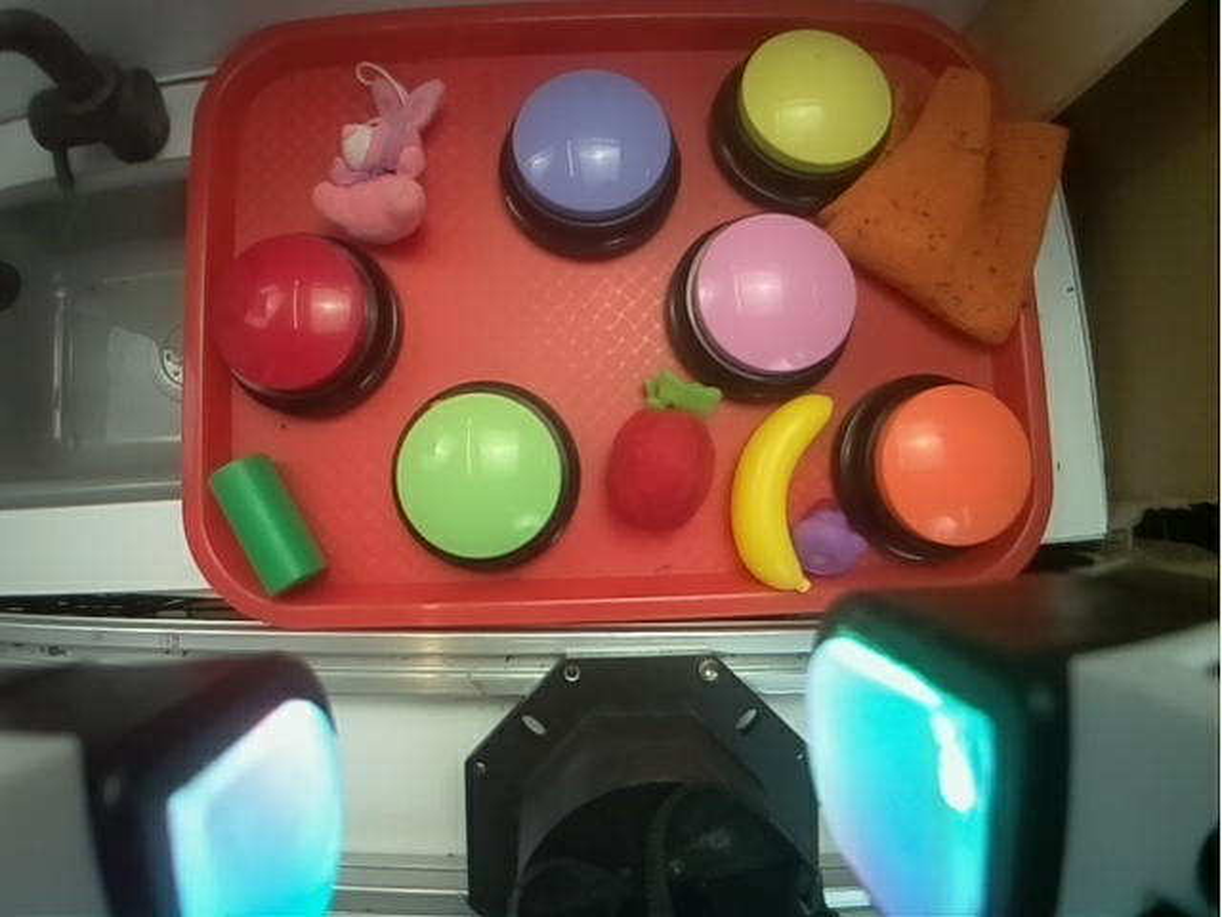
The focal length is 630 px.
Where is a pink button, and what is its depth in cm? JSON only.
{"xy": [772, 295], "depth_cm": 28.1}
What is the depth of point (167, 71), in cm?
31.5
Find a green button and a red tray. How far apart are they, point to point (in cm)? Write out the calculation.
Green button: at (482, 474), depth ≈ 27.2 cm
Red tray: at (573, 595), depth ≈ 29.2 cm
Gap across the image ≈ 6.8 cm
Depth gap = 29.2 − 27.2 = 2.0 cm
Straight-line distance = √(gap across the image² + depth gap²) = √(6.8² + 2.0²) = 7.1 cm
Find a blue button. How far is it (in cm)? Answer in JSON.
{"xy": [594, 153], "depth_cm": 27.5}
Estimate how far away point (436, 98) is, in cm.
29.7
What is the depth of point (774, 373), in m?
0.286
